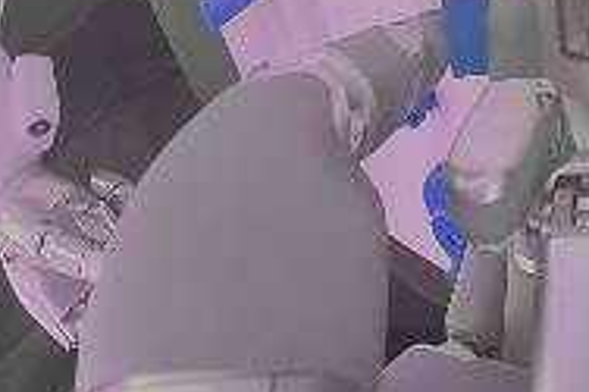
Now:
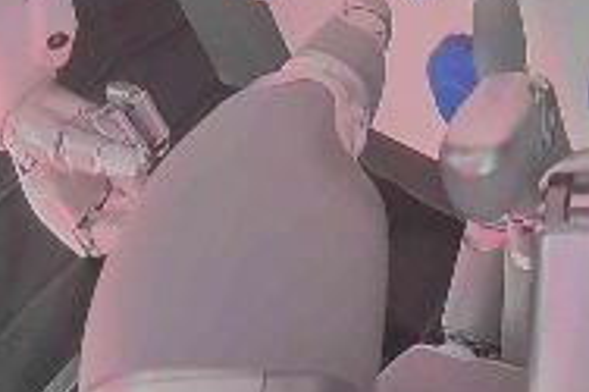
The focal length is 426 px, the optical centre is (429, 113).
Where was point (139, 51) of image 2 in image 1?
[136, 96]
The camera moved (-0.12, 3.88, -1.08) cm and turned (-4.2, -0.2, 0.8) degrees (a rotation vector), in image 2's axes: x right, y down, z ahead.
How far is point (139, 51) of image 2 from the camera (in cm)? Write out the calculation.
Same point in image 1: (136, 96)
Lens distortion: too large to triangulate
Estimated depth ≈ 106.5 cm
